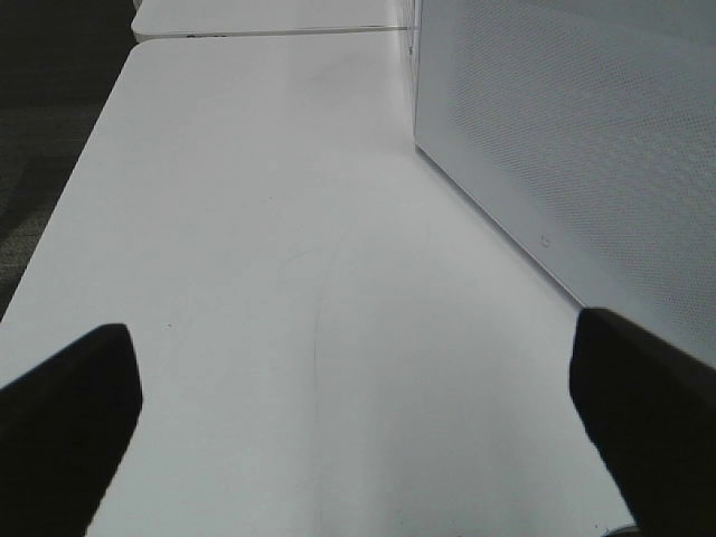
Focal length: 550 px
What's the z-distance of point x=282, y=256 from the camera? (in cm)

47.8 centimeters

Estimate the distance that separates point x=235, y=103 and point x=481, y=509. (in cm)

48.4 centimeters

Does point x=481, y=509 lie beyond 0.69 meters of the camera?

nope

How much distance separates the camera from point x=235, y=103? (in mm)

630 millimeters

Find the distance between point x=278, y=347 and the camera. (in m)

0.420 meters

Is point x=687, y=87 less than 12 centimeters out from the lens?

nope

